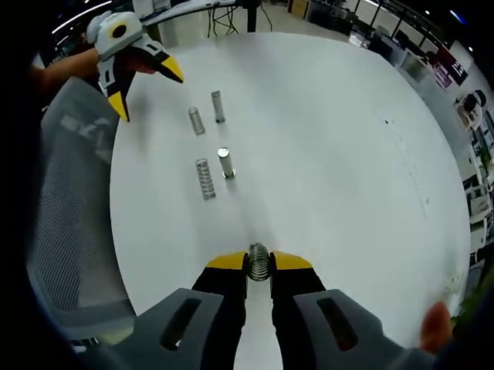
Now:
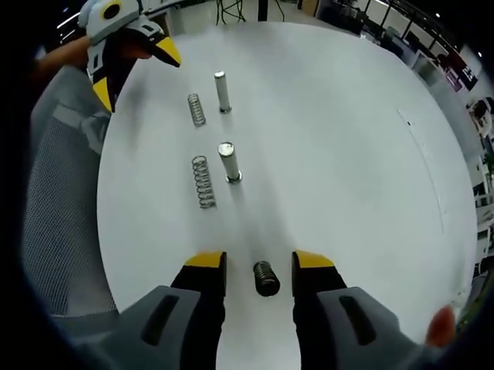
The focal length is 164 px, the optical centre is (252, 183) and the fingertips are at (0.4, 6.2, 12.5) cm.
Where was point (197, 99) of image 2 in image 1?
[197, 112]
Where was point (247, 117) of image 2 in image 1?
[240, 125]
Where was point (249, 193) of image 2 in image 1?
[242, 186]
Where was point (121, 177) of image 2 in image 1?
[133, 178]
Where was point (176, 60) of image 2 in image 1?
[180, 77]
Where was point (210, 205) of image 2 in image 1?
[211, 196]
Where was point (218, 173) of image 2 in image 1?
[217, 170]
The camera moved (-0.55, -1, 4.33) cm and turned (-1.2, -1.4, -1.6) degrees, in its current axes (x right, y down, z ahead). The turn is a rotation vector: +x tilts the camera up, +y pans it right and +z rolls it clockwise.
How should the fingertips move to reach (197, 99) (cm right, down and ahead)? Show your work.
Same point in image 1: (197, 112)
Lens distortion: too large to triangulate
Estimated depth ≈ 19.8 cm
Right of the camera ≈ -7.6 cm
Down from the camera ≈ -11.6 cm
Offset = (right, down, depth) - fingertips = (-7.6, -11.6, 19.8) - (0.4, 6.2, 12.5) = (-8.0, -17.8, 7.3) cm
If I closed now, would that point be between the fingertips? no
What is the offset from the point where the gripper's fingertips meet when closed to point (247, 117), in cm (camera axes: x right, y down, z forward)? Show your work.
Same point in image 1: (240, 125)
Lens distortion: small
With the camera's turn undone = (240, 125) rotated by (1.2, 1.4, 1.6) degrees = (246, 121)
Shift in y = 121 - 117 = 4 px, too small to triangulate
Estimated depth ≈ 19.2 cm
Right of the camera ≈ -0.7 cm
Down from the camera ≈ -8.1 cm
Offset = (right, down, depth) - fingertips = (-0.7, -8.1, 19.2) - (0.4, 6.2, 12.5) = (-1.1, -14.3, 6.7) cm
If I closed now, would that point be between the fingertips? no
